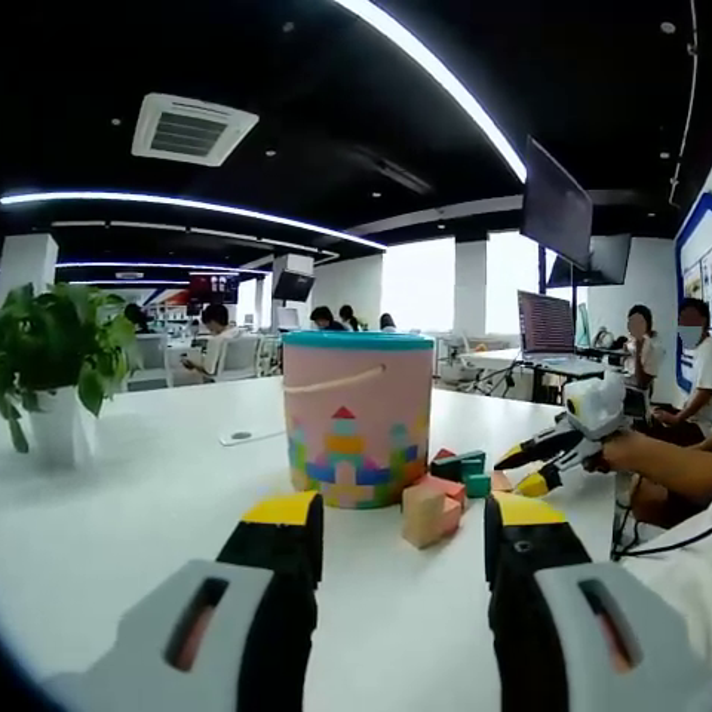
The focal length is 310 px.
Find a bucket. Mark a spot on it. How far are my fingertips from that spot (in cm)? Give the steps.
Where the fingertips would meet: pixel (390, 480), depth ~ 12.4 cm
Bucket: pixel (356, 386), depth ~ 32.2 cm
Forward = object depth - fingertip depth = 32.2 - 12.4 = 19.8 cm
Right of the fingertips ~ -3.8 cm
Down from the fingertips ~ -2.4 cm
Total distance = sqrt(forward**2 + right**2 + down**2) = sqrt(19.8**2 + (-3.8)**2 + (-2.4)**2) = 20.3 cm
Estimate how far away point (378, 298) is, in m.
5.901
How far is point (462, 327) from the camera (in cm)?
502.8
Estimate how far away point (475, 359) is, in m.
2.398
